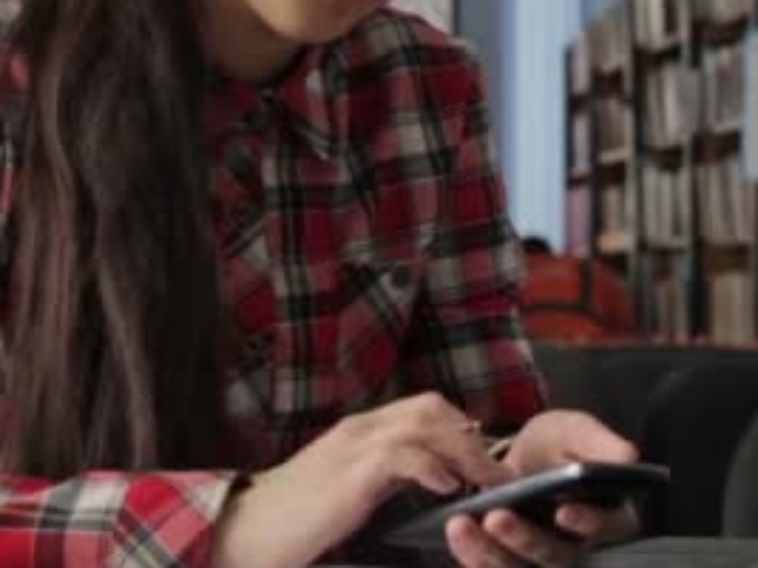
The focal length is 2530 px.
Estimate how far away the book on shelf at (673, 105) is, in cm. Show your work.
Edges: (670, 61), (668, 147)
True span ≈ 34.6 cm
Span in the image = √((670 - 668)² + (147 - 61)²) = 86 px
Distance = focal length · true span / span in the image = 2530 · 34.6 / 86 = 1017.9 cm
